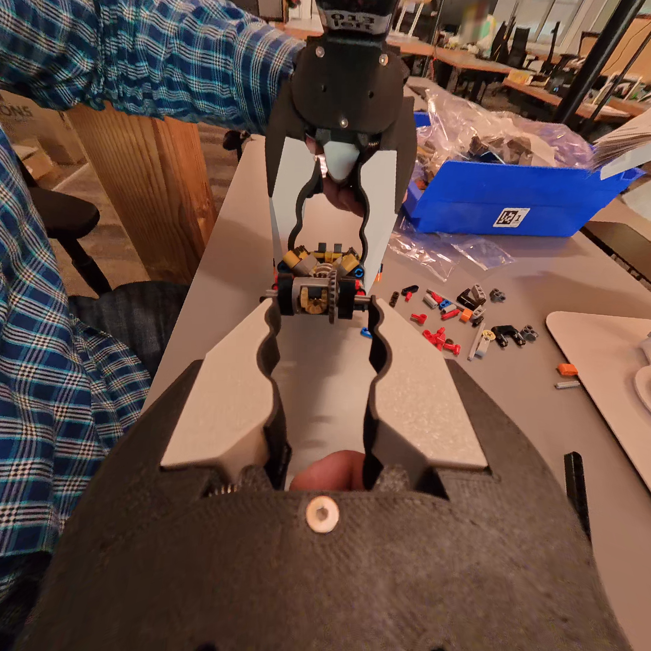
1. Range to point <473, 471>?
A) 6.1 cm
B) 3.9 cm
A
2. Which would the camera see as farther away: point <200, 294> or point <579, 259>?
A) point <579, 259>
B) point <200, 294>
A
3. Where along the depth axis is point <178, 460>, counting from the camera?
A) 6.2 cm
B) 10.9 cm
A
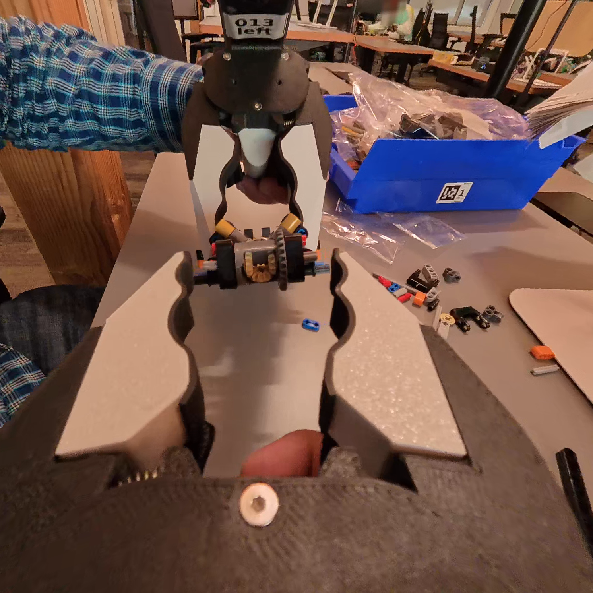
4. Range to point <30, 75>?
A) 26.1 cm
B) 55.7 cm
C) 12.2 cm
A
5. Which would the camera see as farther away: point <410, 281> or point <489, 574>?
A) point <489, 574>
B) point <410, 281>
B
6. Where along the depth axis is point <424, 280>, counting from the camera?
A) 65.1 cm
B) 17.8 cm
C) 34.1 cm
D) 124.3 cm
C
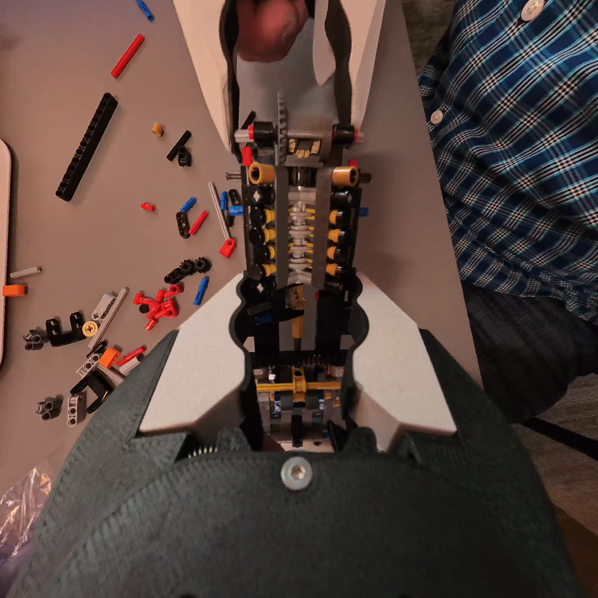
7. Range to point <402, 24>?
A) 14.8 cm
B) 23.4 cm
B
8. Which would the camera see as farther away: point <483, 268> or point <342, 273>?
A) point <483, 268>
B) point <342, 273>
A
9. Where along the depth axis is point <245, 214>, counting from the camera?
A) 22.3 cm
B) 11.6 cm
B
